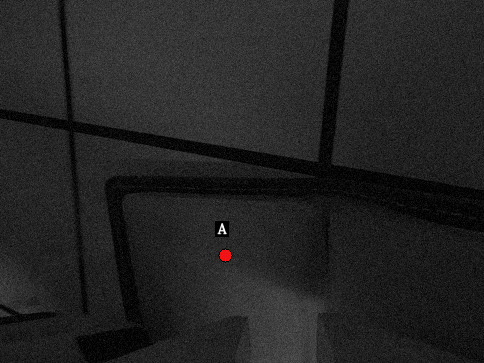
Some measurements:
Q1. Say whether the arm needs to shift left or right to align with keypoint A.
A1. Left.

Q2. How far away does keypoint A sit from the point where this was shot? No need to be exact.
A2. Roughly 123mm.

